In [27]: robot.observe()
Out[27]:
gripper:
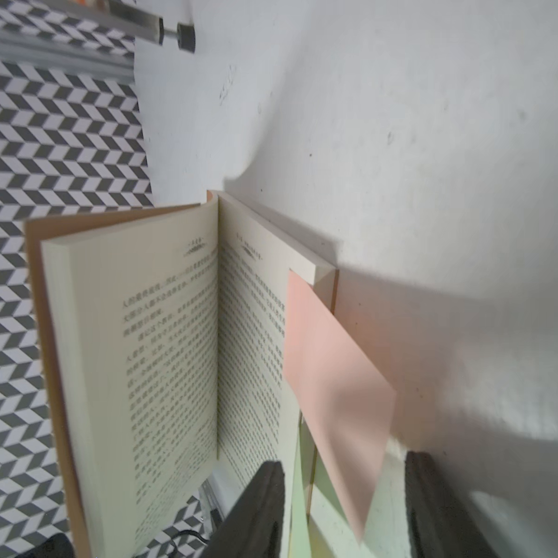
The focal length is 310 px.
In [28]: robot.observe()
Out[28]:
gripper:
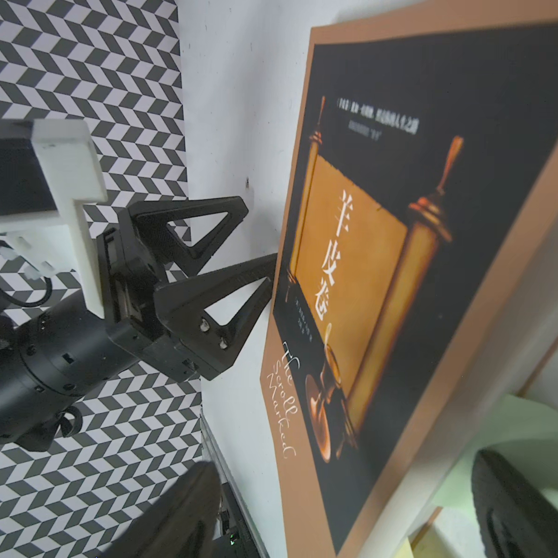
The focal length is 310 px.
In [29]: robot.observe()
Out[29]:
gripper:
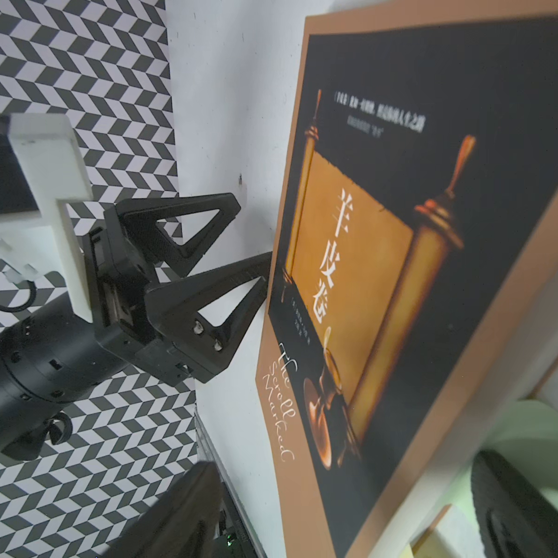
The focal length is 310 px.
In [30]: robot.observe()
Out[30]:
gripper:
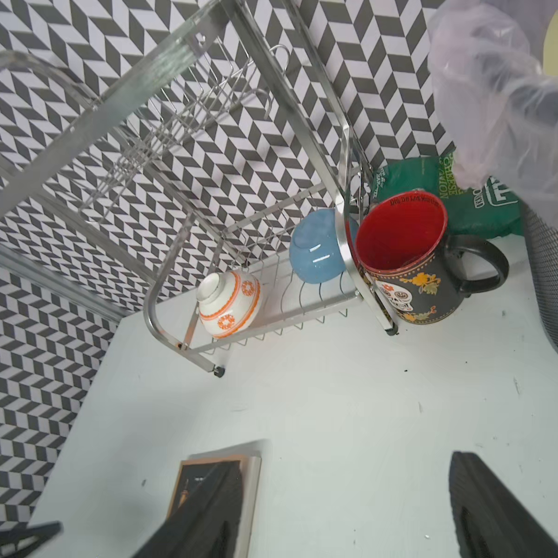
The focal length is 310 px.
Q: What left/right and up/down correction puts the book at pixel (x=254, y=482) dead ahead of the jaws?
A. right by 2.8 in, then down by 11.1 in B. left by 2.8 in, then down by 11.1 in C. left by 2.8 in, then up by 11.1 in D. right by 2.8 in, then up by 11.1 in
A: B
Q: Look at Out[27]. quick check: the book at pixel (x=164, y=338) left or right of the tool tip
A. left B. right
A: A
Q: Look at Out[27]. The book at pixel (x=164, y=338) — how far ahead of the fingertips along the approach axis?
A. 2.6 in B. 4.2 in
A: A
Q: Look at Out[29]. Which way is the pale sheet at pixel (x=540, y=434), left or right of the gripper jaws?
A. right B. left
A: A
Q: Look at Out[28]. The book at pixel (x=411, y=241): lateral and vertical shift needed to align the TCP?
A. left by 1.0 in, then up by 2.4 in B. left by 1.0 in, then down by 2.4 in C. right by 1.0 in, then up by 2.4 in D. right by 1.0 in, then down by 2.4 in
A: C
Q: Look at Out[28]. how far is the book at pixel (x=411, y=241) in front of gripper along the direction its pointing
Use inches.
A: 0.7 in
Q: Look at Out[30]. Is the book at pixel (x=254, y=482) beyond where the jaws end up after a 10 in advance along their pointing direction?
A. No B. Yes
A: A
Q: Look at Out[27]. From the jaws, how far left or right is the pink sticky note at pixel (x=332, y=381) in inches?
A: Right by 0.3 in
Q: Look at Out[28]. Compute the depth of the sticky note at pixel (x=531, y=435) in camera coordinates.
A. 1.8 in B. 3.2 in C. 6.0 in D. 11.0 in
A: B
